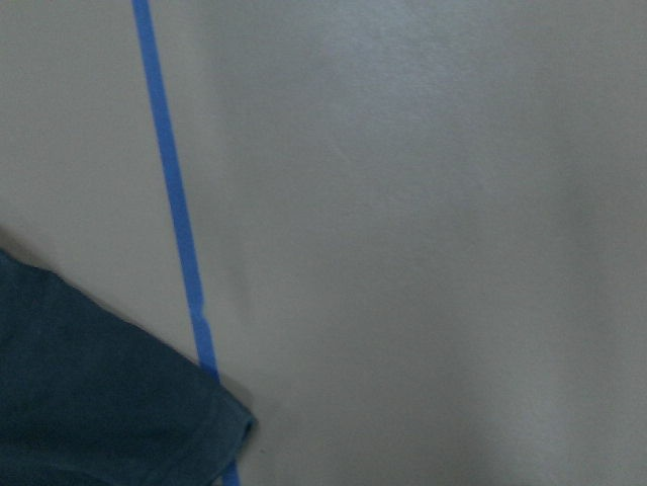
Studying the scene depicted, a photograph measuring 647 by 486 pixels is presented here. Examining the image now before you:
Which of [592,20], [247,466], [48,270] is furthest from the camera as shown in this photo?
[48,270]

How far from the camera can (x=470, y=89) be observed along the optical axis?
0.230 meters

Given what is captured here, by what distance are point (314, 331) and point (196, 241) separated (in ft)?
0.267

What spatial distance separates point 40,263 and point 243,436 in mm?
156

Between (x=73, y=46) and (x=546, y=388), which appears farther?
(x=73, y=46)

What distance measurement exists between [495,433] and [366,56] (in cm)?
19.8

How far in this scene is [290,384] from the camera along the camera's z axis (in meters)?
0.245

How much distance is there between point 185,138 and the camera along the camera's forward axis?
0.846 ft

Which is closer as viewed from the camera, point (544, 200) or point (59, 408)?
point (544, 200)

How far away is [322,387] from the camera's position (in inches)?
9.51

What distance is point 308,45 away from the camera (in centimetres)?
24.5

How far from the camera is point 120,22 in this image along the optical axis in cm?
26.6

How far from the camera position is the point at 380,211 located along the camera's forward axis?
237 millimetres

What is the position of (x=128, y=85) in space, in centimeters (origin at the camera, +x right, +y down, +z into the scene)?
(-11.1, -8.8, 26.5)

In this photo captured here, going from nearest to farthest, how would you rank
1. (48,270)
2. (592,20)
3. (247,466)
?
(592,20) → (247,466) → (48,270)

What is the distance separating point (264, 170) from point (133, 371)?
13.2cm

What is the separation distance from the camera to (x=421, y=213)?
23.3 cm

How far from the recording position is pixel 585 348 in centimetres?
21.8

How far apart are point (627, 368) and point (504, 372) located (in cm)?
5.4

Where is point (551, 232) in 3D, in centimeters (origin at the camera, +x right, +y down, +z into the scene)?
(10.7, -0.4, 22.2)

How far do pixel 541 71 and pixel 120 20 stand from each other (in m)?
0.228

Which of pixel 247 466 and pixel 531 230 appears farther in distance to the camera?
pixel 247 466

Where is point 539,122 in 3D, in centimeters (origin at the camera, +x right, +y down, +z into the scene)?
(10.3, -5.7, 22.3)
